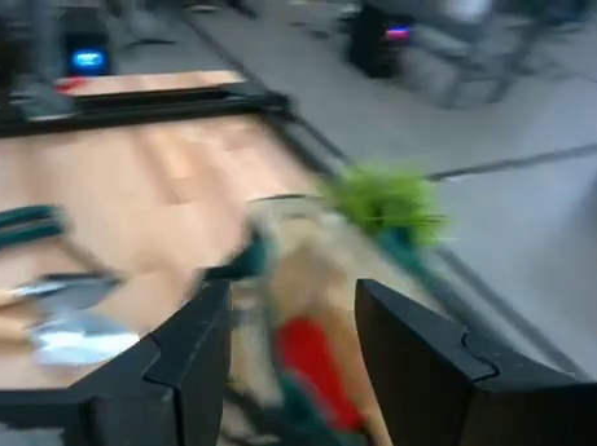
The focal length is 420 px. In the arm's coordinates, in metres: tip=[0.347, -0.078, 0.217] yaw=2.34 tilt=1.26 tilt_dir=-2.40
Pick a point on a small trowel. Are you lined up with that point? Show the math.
Small trowel: pixel (75, 336)
Spot straight below the gripper: below the picture
Error right in the picture ≈ -0.143 m
Error up in the picture ≈ 0.137 m
Picture right, in the arm's axes = (cos(yaw), sin(yaw)) = (cos(2.34), sin(2.34)) = (-0.696, 0.718)
Picture up, in the arm's axes = (-sin(yaw), cos(yaw)) = (-0.718, -0.696)
Move = error right · picture right + error up · picture up = -0.143 · (-0.696, 0.718) + 0.137 · (-0.718, -0.696) = (0.001, -0.198) m
Target = tip + move = (0.347, -0.078) + (0.001, -0.198) = (0.348, -0.276) m
Length of the move = √(0.001² + (-0.198)²) = 0.198 m
Lined up (within 0.02 m)? 0.198 ≥ 0.02, so no
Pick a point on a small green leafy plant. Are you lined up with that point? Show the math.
Small green leafy plant: pixel (381, 198)
Spot straight below the gripper: below the picture
Error right in the picture ≈ 0.085 m
Error up in the picture ≈ 0.182 m
Picture right, in the arm's axes = (cos(yaw), sin(yaw)) = (cos(2.34), sin(2.34)) = (-0.696, 0.718)
Picture up, in the arm's axes = (-sin(yaw), cos(yaw)) = (-0.718, -0.696)
Move = error right · picture right + error up · picture up = 0.085 · (-0.696, 0.718) + 0.182 · (-0.718, -0.696) = (-0.190, -0.066) m
Target = tip + move = (0.347, -0.078) + (-0.190, -0.066) = (0.157, -0.144) m
Length of the move = √((-0.190)² + (-0.066)²) = 0.201 m
Lined up (within 0.02 m)? 0.201 ≥ 0.02, so no
